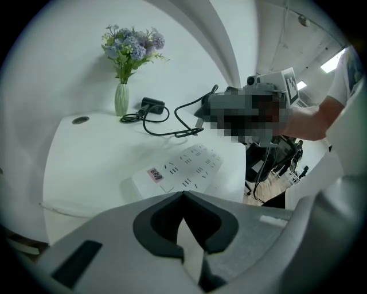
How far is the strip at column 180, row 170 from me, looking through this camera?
The range from the camera to the strip at column 180, row 170 is 15 cm.
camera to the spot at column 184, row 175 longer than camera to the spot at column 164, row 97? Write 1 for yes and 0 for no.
0
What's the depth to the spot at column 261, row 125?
The camera sees the spot at column 261, row 125 at a depth of 11 cm.
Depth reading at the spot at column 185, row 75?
Relative to the camera, the spot at column 185, row 75 sits at a depth of 56 cm.
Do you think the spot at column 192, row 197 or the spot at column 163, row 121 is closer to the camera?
From the camera's viewpoint, the closer of the spot at column 192, row 197 and the spot at column 163, row 121 is the spot at column 192, row 197.
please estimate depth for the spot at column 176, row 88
Measured from the camera, the spot at column 176, row 88 is 58 cm away.
